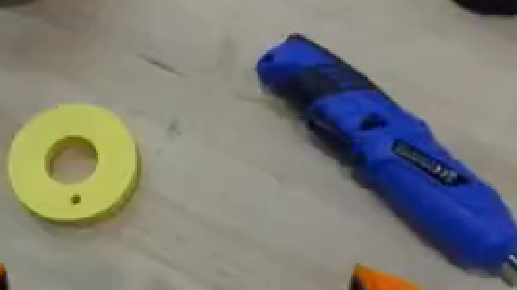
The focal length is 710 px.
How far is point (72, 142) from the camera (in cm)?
49.5
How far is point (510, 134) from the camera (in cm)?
48.4
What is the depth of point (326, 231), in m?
0.470
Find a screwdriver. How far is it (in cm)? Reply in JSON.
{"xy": [371, 132], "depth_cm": 44.5}
